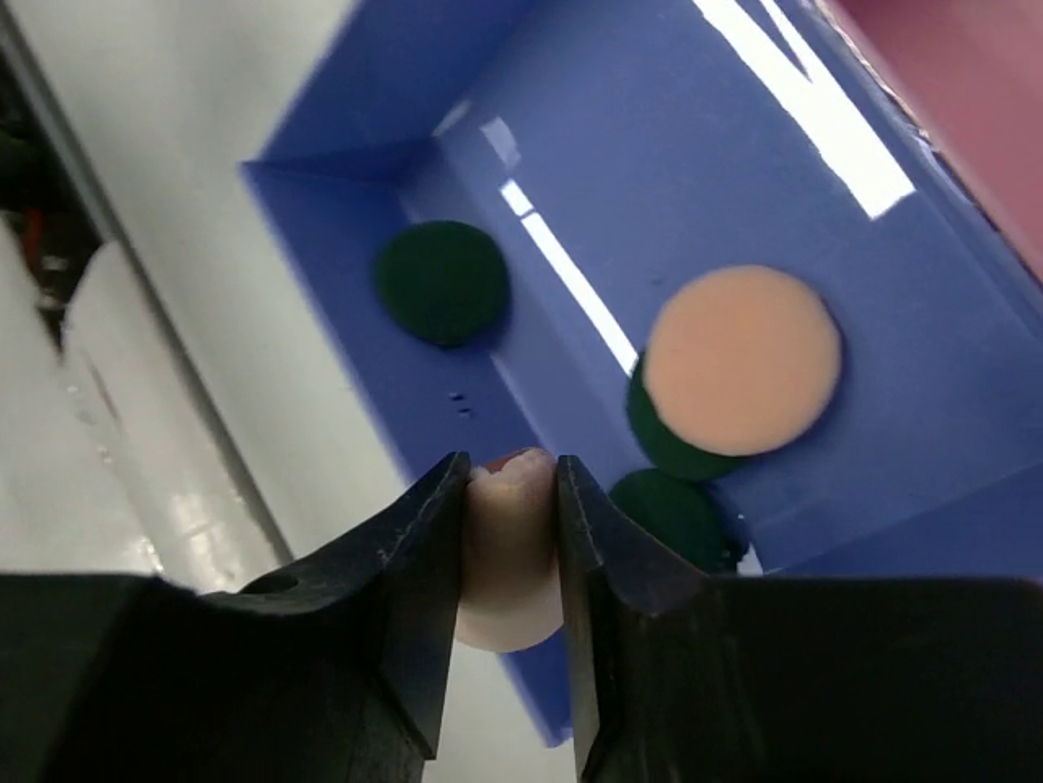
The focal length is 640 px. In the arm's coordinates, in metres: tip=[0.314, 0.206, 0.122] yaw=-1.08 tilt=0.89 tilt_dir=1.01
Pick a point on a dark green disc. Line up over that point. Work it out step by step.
Dark green disc: at (444, 284)
Where the gripper would land: (510, 469)
Gap right in the image ≈ -0.082 m
Gap up in the image ≈ 0.045 m
Image right, in the arm's axes = (cos(yaw), sin(yaw)) = (cos(-1.08), sin(-1.08)) = (0.471, -0.882)
Image up, in the arm's axes = (-sin(yaw), cos(yaw)) = (0.882, 0.471)
Move = gap right × image right + gap up × image up = -0.082 × (0.471, -0.882) + 0.045 × (0.882, 0.471) = (0.001, 0.094) m
Goal = tip + move = (0.314, 0.206) + (0.001, 0.094) = (0.315, 0.300) m
Distance to move = √(0.001² + 0.094²) = 0.094 m
Lined up already (within 0.02 m)? 0.094 ≥ 0.02, so no
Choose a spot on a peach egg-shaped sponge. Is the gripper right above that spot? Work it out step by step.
Peach egg-shaped sponge: at (743, 346)
Where the gripper would land: (510, 469)
Gap right in the image ≈ 0.032 m
Gap up in the image ≈ 0.026 m
Image right, in the arm's axes = (cos(yaw), sin(yaw)) = (cos(-1.08), sin(-1.08)) = (0.471, -0.882)
Image up, in the arm's axes = (-sin(yaw), cos(yaw)) = (0.882, 0.471)
Move = gap right × image right + gap up × image up = 0.032 × (0.471, -0.882) + 0.026 × (0.882, 0.471) = (0.038, -0.016) m
Goal = tip + move = (0.314, 0.206) + (0.038, -0.016) = (0.352, 0.190) m
Distance to move = √(0.038² + (-0.016)²) = 0.041 m
Lined up (within 0.02 m)? 0.041 ≥ 0.02, so no
